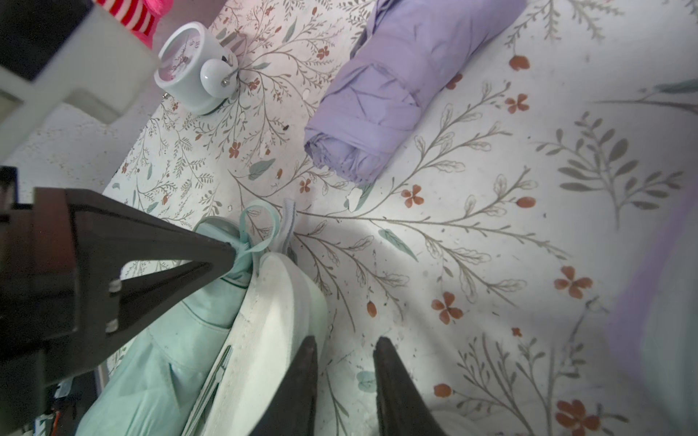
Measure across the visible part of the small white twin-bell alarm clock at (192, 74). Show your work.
Physical span ≈ 7.6 cm
Opposite edges: (172, 96), (220, 45)
Span in the image = √((220 - 172)² + (96 - 45)²) = 70 px
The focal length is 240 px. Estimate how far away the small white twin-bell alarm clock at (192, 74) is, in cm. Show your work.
Depth = focal length × physical span / span in the image = 240 × 7.6 / 70 = 26.1 cm
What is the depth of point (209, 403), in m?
0.162
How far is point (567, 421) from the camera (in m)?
0.099
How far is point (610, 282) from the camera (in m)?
0.104
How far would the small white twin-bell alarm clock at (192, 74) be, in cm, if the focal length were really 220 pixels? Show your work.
Depth = focal length × physical span / span in the image = 220 × 7.6 / 70 = 23.9 cm
